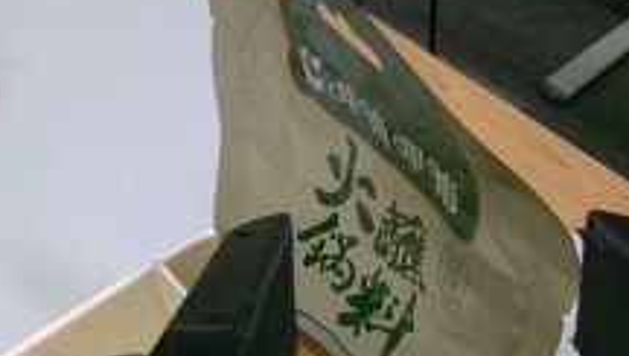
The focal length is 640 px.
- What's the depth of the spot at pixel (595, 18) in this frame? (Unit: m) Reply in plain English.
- The camera is separated from the spot at pixel (595, 18) by 1.625 meters.
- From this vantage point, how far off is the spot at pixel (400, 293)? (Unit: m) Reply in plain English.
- From the lens, the spot at pixel (400, 293) is about 0.157 meters away.
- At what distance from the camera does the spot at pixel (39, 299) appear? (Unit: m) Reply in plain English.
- Looking through the camera, the spot at pixel (39, 299) is about 0.271 meters away.
